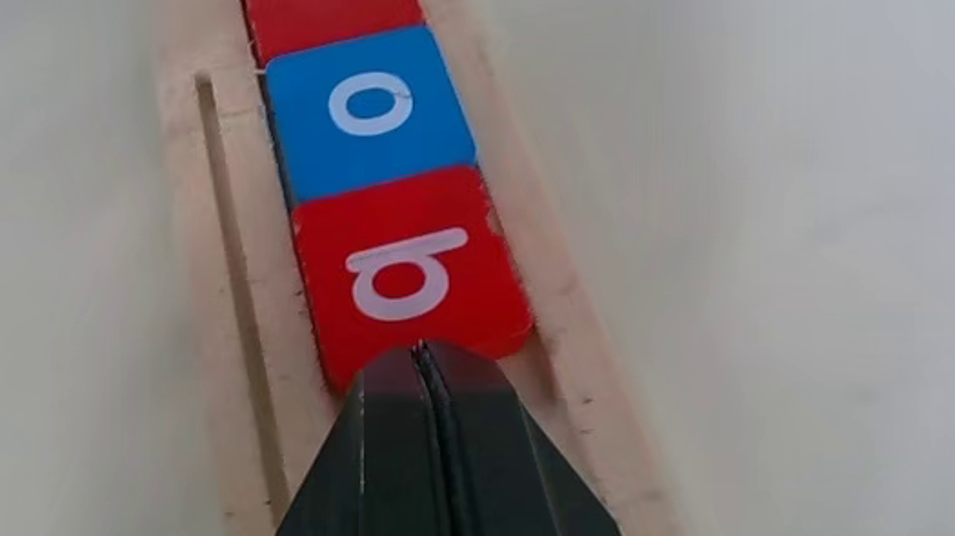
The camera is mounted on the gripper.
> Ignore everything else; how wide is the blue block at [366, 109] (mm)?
In reality, the blue block at [366, 109] is 32 millimetres wide.
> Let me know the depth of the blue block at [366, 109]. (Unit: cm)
In camera coordinates, the blue block at [366, 109] has a depth of 12.2 centimetres.
